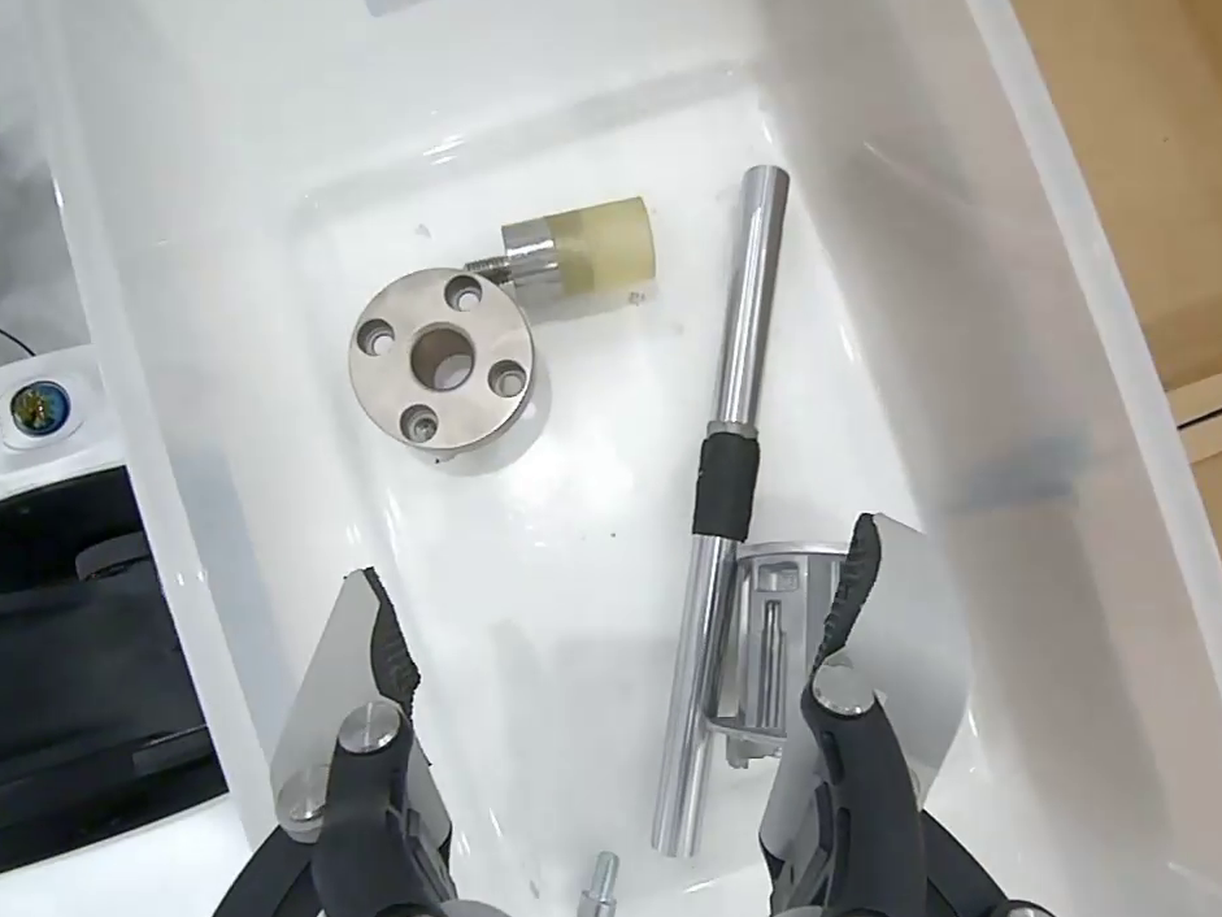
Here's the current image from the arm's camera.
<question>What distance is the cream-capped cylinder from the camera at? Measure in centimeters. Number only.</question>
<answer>19.4</answer>
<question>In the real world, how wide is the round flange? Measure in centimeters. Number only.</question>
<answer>5.6</answer>
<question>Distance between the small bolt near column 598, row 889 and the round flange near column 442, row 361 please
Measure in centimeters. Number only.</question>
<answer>18.0</answer>
